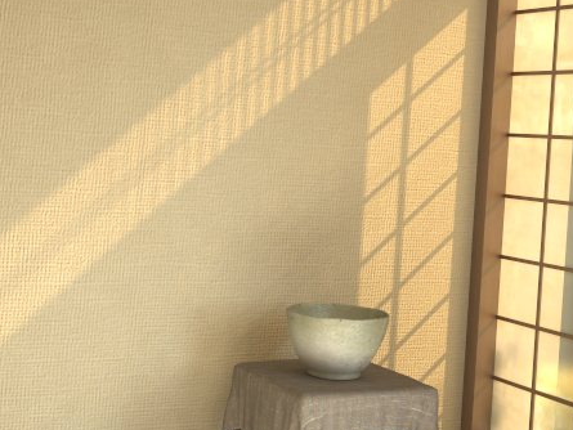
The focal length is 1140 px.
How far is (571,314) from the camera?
172 inches

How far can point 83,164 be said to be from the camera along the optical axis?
395 centimetres

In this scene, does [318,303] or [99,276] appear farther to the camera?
[318,303]

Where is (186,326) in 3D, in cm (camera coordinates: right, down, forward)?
(-37, 41, 419)

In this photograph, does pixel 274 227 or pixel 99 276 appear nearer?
pixel 99 276

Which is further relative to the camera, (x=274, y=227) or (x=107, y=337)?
(x=274, y=227)

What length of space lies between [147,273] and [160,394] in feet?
1.48

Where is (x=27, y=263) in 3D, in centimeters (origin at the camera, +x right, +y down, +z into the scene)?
(-89, 17, 389)

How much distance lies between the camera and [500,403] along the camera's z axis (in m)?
4.73

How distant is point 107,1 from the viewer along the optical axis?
155 inches

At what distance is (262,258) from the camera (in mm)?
4312

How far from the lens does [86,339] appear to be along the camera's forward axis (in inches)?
158

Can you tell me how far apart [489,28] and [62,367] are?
2.18 metres

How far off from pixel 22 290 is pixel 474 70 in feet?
6.68

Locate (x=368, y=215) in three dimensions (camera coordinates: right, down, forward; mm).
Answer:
(323, 1, 4511)

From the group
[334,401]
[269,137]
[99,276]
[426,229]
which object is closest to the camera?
[334,401]

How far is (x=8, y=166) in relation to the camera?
3.83m

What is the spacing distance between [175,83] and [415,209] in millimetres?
1148

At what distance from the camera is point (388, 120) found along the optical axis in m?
4.51

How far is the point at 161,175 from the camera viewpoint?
4.09 m

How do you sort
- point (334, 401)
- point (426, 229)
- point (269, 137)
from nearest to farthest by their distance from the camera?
1. point (334, 401)
2. point (269, 137)
3. point (426, 229)

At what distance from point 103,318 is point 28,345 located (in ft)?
0.92

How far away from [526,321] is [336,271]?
793 millimetres
